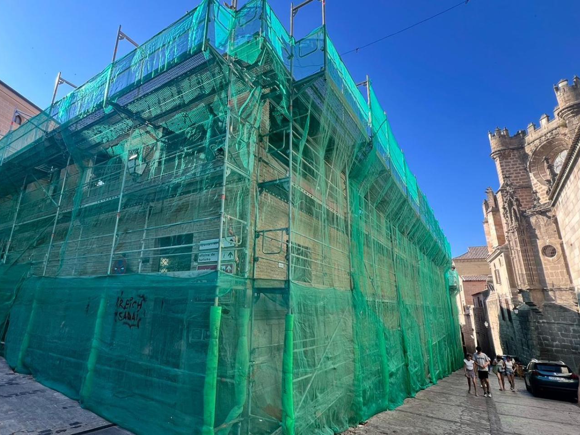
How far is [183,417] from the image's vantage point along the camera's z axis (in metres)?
4.60

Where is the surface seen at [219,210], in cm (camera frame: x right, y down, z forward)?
(-148, -16, 628)

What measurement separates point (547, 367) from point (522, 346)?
529 inches

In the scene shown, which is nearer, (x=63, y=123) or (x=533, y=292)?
(x=63, y=123)

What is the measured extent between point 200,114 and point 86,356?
5.91 metres

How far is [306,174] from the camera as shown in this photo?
307 inches

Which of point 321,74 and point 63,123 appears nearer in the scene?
point 321,74

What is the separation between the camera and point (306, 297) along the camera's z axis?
577 centimetres

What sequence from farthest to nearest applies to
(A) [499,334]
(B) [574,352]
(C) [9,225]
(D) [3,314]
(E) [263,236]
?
(A) [499,334] > (B) [574,352] > (C) [9,225] > (D) [3,314] > (E) [263,236]

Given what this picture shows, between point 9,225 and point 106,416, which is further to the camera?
point 9,225

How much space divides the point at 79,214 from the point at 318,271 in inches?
274

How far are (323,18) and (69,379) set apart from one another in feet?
32.4

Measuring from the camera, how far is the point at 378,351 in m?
8.34

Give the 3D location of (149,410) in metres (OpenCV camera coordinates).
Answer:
(-2.34, 3.18, 4.95)

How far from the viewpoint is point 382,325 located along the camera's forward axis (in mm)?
8567

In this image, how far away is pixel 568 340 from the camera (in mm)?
20999

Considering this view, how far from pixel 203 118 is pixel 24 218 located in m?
8.62

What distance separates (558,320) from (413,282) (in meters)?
14.4

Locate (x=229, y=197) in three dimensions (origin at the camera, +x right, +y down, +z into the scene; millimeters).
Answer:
(-1224, -405, 6080)

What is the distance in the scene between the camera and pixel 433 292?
1904 cm

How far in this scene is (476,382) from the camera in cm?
1327

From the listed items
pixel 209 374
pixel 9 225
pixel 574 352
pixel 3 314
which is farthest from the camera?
pixel 574 352

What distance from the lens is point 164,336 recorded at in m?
5.51
